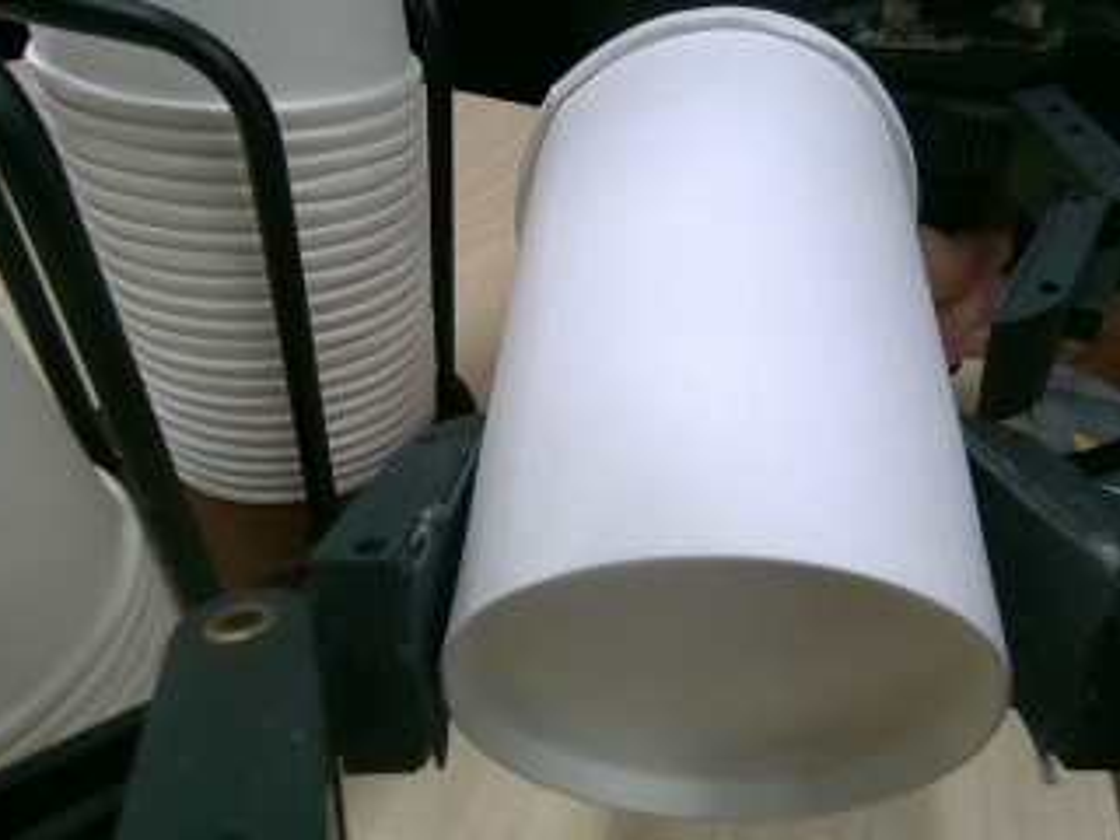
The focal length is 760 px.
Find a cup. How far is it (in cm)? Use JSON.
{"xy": [722, 383], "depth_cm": 6.6}
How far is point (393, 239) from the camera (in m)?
0.17
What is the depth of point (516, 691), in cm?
7.6
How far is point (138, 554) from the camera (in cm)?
12.5
